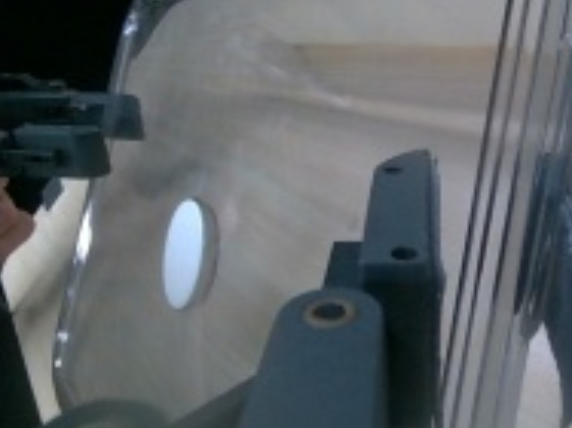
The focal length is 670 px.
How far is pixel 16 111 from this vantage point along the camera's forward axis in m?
0.376

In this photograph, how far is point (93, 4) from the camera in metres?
1.262

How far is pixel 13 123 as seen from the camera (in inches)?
14.91

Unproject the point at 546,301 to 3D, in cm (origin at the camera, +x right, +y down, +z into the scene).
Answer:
(3.7, 1.3, 9.0)

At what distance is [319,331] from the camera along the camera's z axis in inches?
2.79

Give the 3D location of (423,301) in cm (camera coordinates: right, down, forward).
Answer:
(1.6, 1.0, 7.7)

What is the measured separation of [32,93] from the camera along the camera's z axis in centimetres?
38.6

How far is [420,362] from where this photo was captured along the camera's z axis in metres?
0.080

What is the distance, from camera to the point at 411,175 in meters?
0.103

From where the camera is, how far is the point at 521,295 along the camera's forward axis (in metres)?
0.091

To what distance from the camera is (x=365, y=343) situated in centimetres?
6.8

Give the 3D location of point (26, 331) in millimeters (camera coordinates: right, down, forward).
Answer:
(-157, 72, 463)

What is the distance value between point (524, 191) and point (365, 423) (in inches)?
1.81

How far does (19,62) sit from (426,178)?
1.274 m
